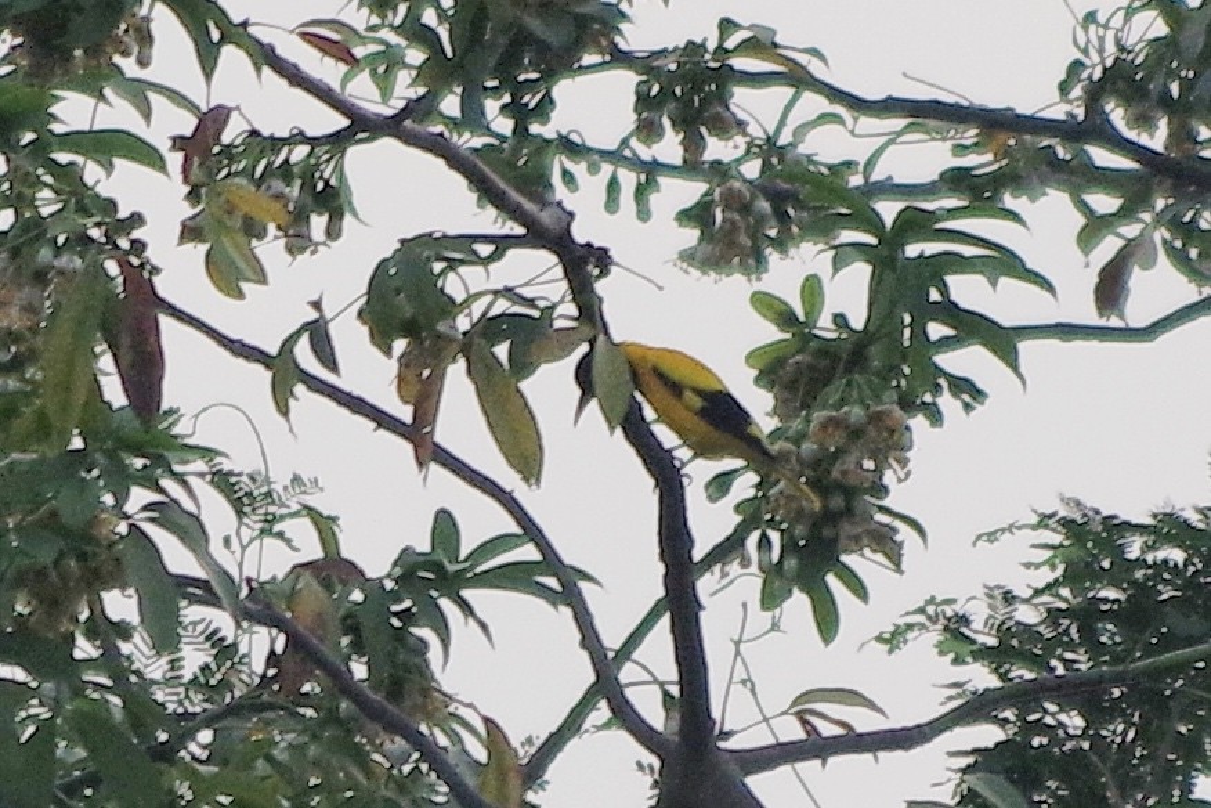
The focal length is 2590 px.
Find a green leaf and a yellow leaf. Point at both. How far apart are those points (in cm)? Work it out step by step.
Green leaf: pixel (72, 352), depth ≈ 214.5 cm
Yellow leaf: pixel (506, 411), depth ≈ 218.9 cm
Offset in the image plane ≈ 36.1 cm
Depth offset = 218.9 − 214.5 = 4.4 cm
Total distance = √(offset in the image plane² + depth offset²) = √(36.1² + 4.4²) = 36.4 cm
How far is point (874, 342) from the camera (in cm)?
281.7
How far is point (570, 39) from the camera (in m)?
2.757
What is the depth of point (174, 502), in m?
2.396
